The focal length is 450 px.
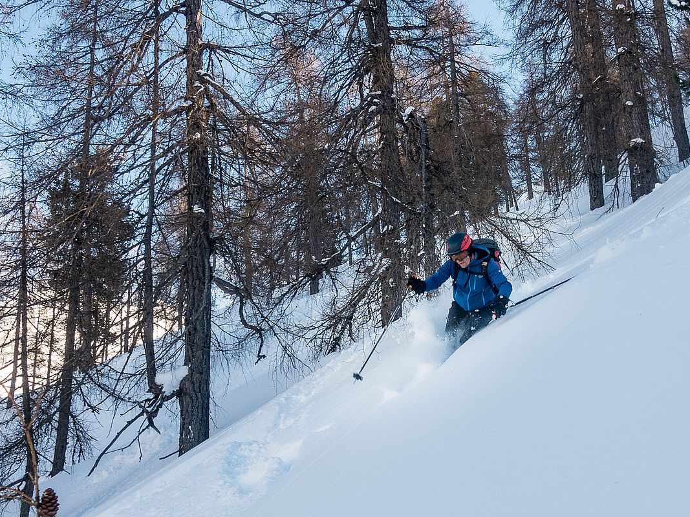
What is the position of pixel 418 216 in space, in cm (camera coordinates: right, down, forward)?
(122, -69, 759)

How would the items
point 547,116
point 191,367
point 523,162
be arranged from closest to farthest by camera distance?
1. point 191,367
2. point 523,162
3. point 547,116

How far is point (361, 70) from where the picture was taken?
27.0 feet

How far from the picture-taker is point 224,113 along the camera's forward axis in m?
7.62

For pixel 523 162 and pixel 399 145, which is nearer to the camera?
pixel 399 145

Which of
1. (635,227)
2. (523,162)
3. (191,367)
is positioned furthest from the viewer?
(523,162)

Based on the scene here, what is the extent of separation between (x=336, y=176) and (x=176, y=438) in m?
8.90

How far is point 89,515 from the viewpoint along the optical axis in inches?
202

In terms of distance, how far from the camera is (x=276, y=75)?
8.25 metres

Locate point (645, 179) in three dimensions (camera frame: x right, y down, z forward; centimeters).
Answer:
(777, -203, 1184)

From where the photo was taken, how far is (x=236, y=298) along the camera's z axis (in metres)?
8.53

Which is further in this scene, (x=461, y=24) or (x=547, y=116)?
(x=547, y=116)

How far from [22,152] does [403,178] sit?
21.4 feet

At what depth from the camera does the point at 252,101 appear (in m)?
7.84

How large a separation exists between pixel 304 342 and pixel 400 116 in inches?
276

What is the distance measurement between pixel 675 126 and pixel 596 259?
1266 centimetres

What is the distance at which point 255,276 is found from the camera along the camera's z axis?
8.28 metres

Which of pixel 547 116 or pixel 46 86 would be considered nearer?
pixel 46 86

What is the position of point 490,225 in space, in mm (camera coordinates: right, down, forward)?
(2485, -557, 7787)

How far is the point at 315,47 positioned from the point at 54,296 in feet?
22.7

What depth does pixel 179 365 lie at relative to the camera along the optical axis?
8578 millimetres

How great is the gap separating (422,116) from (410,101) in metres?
0.59

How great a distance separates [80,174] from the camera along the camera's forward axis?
7.15 metres
